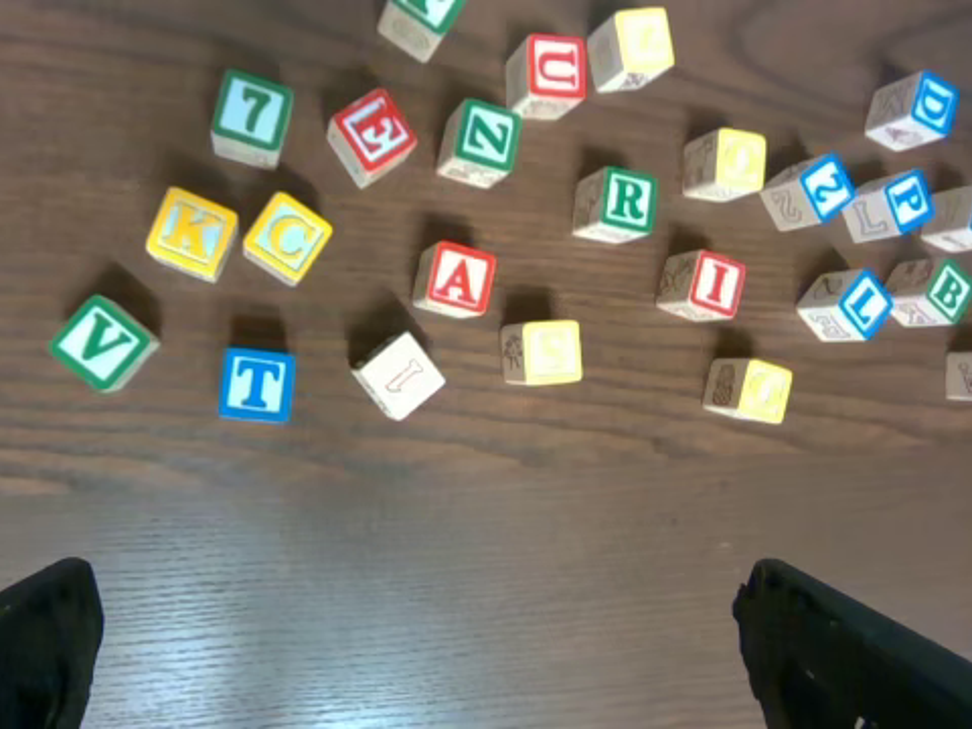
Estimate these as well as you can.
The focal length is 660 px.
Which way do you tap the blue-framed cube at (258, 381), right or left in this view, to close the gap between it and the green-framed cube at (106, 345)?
left
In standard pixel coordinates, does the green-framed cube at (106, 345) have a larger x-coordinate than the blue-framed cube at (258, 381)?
no
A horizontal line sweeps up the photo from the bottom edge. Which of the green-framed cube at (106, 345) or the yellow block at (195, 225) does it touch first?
the green-framed cube
